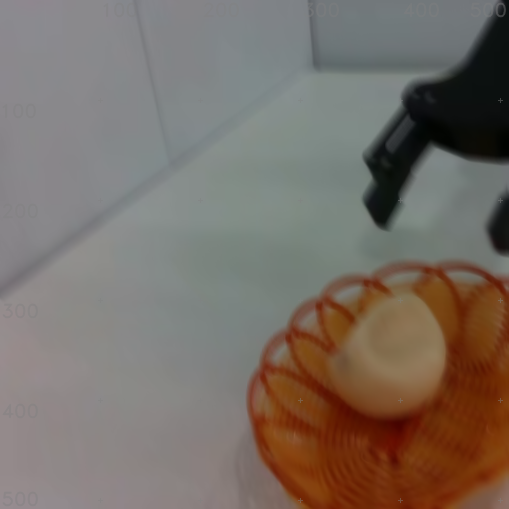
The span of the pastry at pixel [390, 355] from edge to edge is 6 cm.
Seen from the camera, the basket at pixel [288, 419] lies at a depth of 29 cm.
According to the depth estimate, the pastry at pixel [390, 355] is 29 cm from the camera.
